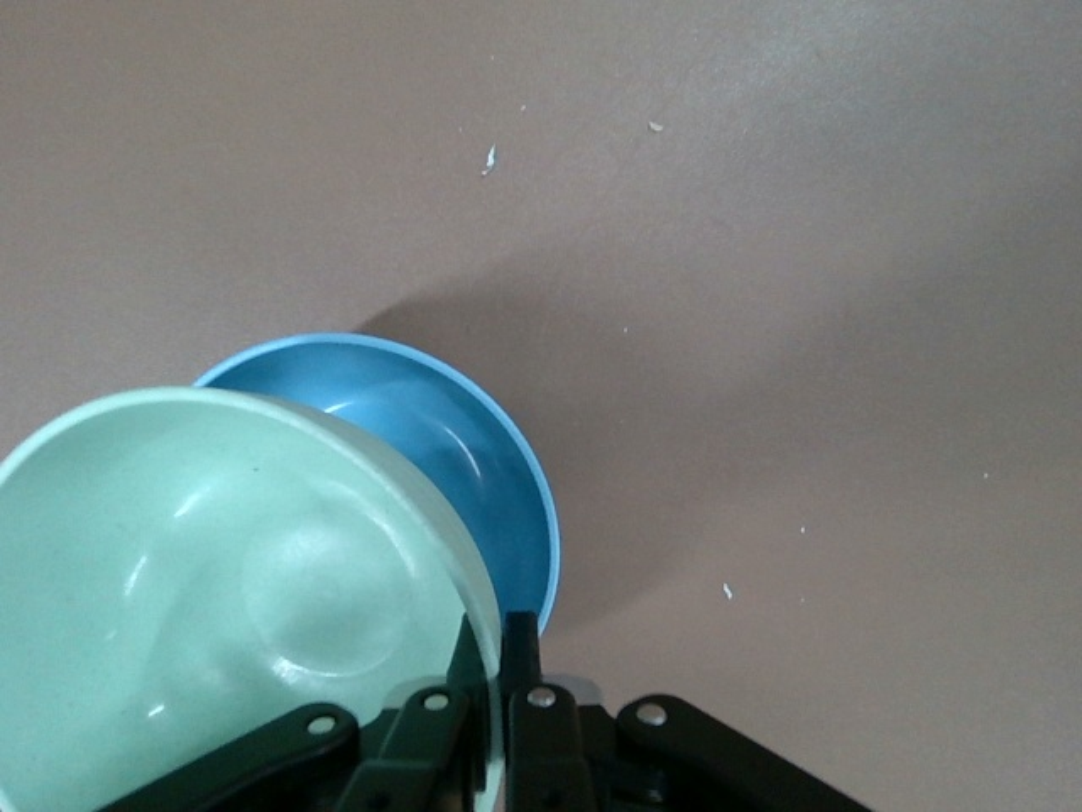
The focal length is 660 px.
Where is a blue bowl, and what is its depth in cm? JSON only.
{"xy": [450, 447], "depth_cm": 23.7}
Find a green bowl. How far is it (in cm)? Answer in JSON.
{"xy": [222, 574], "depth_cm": 18.6}
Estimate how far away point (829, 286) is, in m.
0.234
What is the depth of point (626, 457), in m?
0.249
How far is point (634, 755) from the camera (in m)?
0.105
